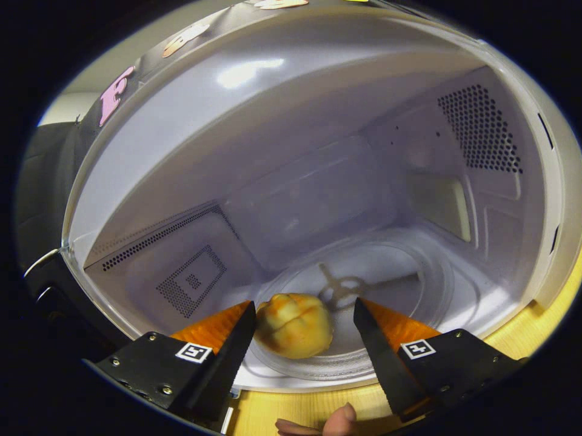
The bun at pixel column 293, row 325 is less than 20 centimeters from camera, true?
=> yes
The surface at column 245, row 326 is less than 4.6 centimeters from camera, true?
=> no
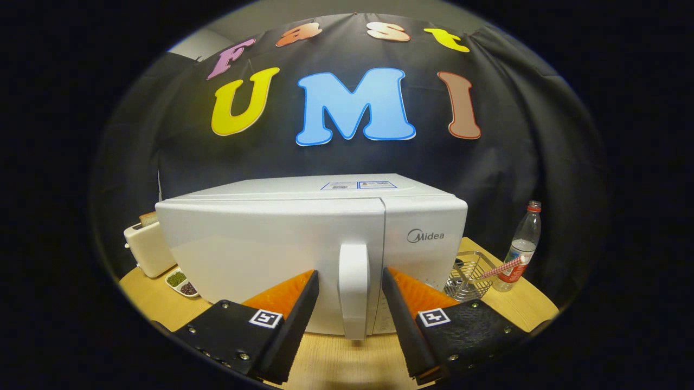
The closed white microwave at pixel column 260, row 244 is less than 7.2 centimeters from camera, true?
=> no
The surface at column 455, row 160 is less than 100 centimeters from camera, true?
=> yes
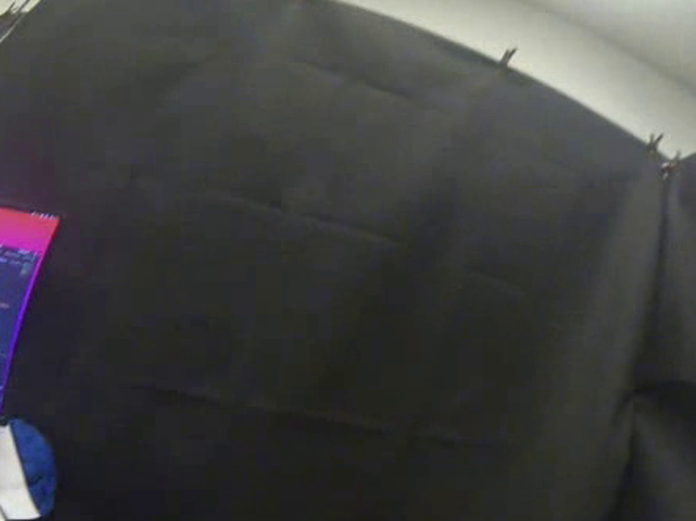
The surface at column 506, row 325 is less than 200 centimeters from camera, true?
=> yes
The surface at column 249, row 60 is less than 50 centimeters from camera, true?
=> no
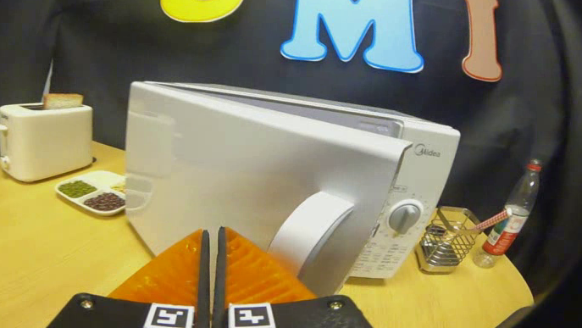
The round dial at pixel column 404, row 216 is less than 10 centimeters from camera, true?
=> no
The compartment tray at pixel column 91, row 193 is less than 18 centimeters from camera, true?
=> no
